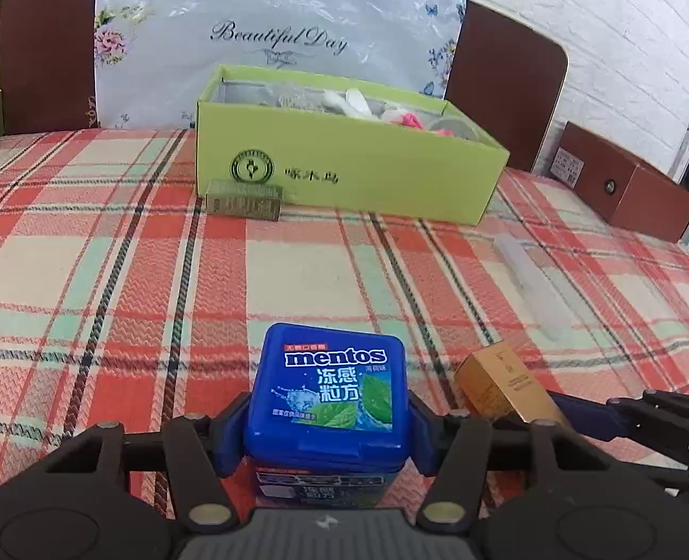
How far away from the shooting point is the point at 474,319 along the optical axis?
10.71 inches

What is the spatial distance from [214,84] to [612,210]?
0.564 metres

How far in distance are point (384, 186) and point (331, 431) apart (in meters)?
0.263

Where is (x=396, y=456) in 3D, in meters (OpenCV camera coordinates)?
(0.016, 0.053, 0.110)

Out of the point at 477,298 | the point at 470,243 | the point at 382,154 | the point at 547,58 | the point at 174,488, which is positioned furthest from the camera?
the point at 547,58

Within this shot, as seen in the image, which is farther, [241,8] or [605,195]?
[605,195]

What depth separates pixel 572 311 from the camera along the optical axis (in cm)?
31.7

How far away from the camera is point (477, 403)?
20.5 cm

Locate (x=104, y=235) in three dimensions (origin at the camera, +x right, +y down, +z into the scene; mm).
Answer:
(-180, -36, 259)

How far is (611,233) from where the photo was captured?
1.625 feet

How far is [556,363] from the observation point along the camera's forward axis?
0.840 ft

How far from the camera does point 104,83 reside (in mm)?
397

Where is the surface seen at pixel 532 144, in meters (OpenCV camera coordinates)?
(0.316, -0.231, 0.586)

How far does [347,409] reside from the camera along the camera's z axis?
4.69 inches

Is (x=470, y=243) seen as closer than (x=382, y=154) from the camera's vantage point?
No

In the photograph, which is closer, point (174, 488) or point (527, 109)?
point (174, 488)

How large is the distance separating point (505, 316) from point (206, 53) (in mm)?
445

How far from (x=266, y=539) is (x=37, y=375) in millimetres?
183

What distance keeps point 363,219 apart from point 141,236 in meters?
0.186

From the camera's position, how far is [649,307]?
36.9 cm

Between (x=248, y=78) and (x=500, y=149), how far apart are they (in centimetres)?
27.4

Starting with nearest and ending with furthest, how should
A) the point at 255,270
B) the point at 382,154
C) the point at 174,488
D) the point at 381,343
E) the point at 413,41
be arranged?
the point at 174,488, the point at 381,343, the point at 255,270, the point at 382,154, the point at 413,41

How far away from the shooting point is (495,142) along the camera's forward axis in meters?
0.352
